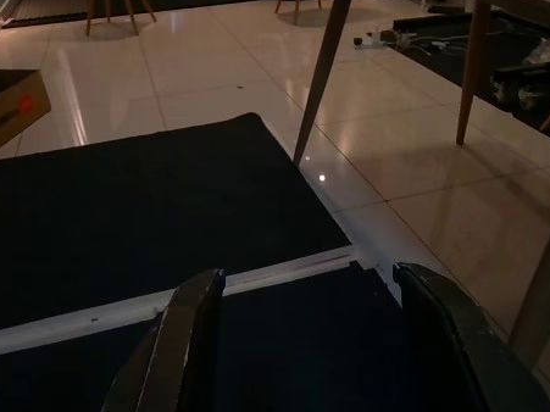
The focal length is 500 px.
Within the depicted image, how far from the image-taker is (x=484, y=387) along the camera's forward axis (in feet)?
0.231

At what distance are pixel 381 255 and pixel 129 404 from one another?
1.228m

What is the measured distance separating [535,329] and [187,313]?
2.347ft

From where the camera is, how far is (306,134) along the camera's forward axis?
1.523m

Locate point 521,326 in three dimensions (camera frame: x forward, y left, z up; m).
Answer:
(0.689, -0.340, -0.166)

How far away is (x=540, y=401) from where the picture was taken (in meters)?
0.068

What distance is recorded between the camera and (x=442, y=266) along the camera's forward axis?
3.996 feet

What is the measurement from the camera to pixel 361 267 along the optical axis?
3.991 ft

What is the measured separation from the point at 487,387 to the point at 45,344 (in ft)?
3.674

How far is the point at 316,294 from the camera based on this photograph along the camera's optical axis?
114.3 centimetres

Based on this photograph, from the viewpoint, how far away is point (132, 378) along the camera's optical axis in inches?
2.83

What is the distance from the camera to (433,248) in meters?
1.271

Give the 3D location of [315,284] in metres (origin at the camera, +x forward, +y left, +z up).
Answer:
(1.169, -0.094, -0.186)

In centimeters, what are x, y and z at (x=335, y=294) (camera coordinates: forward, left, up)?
(114.3, -14.0, -20.4)

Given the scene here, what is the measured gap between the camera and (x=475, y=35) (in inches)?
55.81
